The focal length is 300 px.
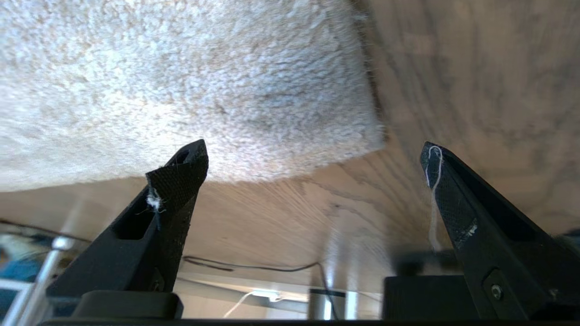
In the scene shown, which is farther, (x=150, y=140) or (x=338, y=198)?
(x=338, y=198)

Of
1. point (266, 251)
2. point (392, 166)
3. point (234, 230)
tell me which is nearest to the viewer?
point (392, 166)

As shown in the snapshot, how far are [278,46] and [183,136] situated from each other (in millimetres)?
117

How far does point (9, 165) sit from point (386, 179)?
42.6cm

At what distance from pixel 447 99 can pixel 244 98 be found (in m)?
0.124

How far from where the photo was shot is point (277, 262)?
77.8 centimetres

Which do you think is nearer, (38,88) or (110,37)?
(110,37)

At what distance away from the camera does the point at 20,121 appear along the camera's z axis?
0.240 m

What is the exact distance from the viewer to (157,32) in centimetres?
14.0

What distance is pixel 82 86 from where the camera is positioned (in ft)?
0.617

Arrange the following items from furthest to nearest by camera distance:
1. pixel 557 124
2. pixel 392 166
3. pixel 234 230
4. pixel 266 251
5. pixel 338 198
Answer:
pixel 266 251, pixel 234 230, pixel 338 198, pixel 392 166, pixel 557 124

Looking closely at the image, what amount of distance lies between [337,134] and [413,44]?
76 millimetres

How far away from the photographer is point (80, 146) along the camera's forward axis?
26.9 cm

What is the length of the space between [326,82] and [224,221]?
14.80 inches

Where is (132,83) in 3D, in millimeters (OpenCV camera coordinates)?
(-95, -52, 175)

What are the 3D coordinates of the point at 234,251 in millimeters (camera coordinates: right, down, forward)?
(-134, 202, 716)

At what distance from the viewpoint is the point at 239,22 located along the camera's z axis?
0.130 meters

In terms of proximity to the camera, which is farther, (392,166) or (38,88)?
(392,166)

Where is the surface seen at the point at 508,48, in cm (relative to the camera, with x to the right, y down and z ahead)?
(10.8, -6.0, 14.2)

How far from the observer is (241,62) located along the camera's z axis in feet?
0.487

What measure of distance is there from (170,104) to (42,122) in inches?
5.26

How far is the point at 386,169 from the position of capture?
26.6 centimetres

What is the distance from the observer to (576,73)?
0.496ft
